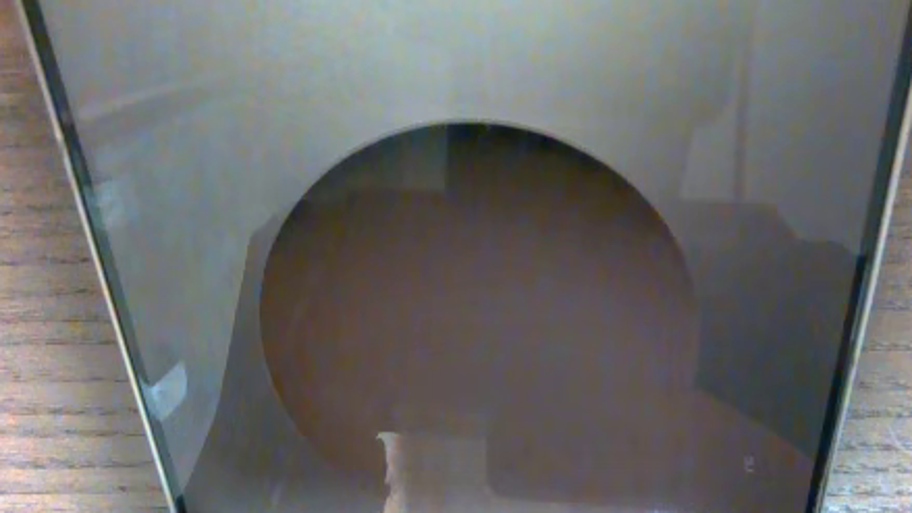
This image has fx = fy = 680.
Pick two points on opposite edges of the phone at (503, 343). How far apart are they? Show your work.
True size ≈ 8.0 cm
Endpoints: (123, 343), (859, 343)
Size in the image = 859 - 123 = 736 px
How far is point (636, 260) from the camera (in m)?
0.068
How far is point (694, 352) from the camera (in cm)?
7.2
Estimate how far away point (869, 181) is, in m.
0.066
